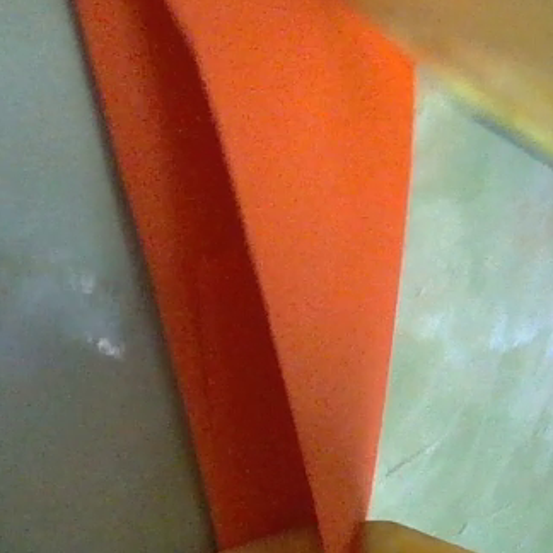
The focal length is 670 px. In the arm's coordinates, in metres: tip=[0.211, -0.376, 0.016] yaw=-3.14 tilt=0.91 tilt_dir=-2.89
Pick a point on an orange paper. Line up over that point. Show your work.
Orange paper: pixel (260, 108)
Where the gripper would land: (345, 512)
Error right in the picture ≈ -0.015 m
Error up in the picture ≈ 0.056 m
Picture right, in the arm's axes = (cos(yaw), sin(yaw)) = (cos(-3.14), sin(-3.14)) = (-1.000, -0.002)
Picture up, in the arm's axes = (-sin(yaw), cos(yaw)) = (0.002, -1.000)
Move = error right * picture right + error up * picture up = -0.015 * (-1.000, -0.002) + 0.056 * (0.002, -1.000) = (0.015, -0.056) m
Target = tip + move = (0.211, -0.376) + (0.015, -0.056) = (0.226, -0.432) m
Distance to move = sqrt(0.015^2 + (-0.056)^2) = 0.058 m
Lined up already (within 0.02 m)? 0.058 >= 0.02, so no
